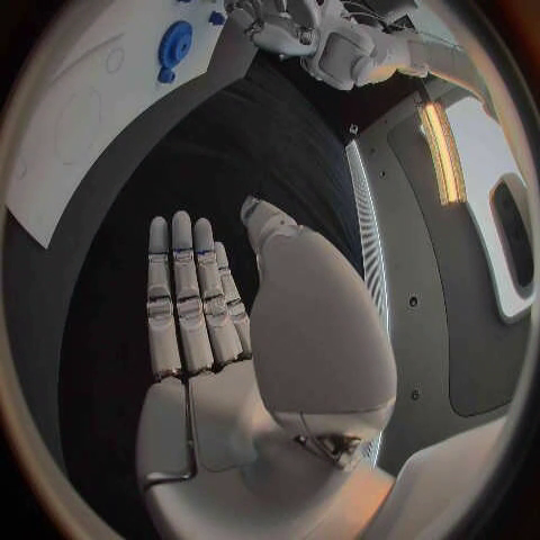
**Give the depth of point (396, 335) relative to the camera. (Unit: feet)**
3.5 ft

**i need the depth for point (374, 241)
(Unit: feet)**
4.8 ft

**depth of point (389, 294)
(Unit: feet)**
4.1 ft

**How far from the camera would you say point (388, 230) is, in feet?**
4.5 ft

